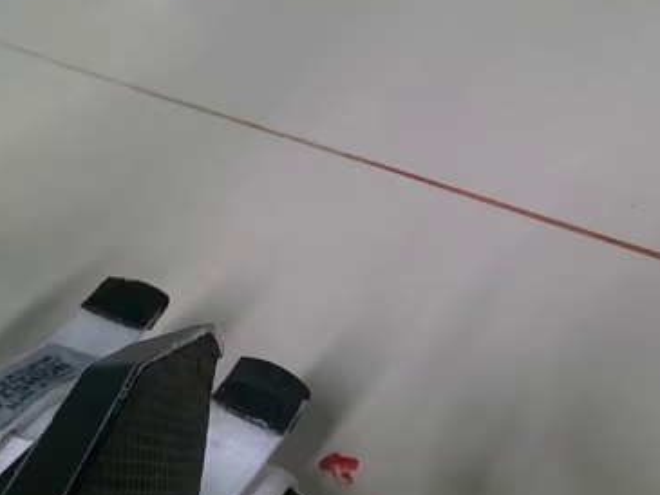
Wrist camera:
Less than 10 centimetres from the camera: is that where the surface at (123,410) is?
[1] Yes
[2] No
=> [1] Yes
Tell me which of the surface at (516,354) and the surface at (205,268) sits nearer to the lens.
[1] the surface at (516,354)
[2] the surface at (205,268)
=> [1] the surface at (516,354)
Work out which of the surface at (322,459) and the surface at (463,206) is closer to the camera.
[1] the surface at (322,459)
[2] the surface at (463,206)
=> [1] the surface at (322,459)
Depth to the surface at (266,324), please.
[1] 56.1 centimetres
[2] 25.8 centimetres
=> [2] 25.8 centimetres
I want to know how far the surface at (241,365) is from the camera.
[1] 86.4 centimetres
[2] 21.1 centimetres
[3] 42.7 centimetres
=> [2] 21.1 centimetres
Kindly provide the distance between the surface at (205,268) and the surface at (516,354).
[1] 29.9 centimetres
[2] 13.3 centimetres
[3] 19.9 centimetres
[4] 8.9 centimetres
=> [2] 13.3 centimetres
